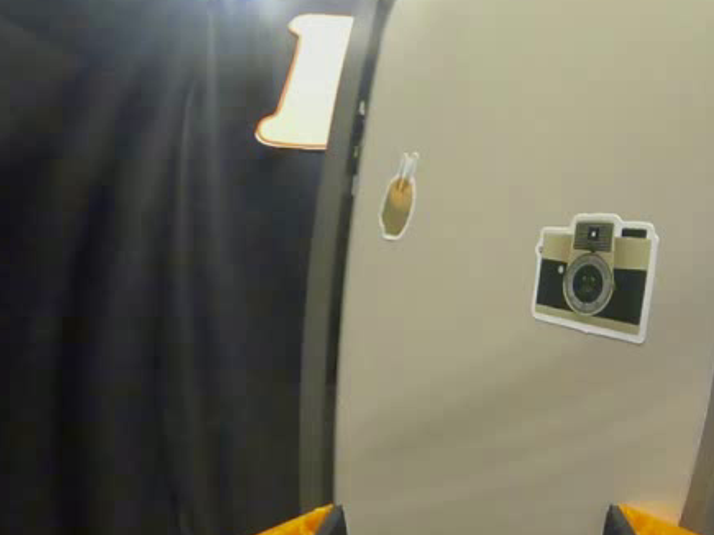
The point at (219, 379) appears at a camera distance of 71 centimeters.
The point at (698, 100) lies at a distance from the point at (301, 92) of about 69 centimeters.
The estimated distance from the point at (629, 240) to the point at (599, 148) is 3 centimeters.
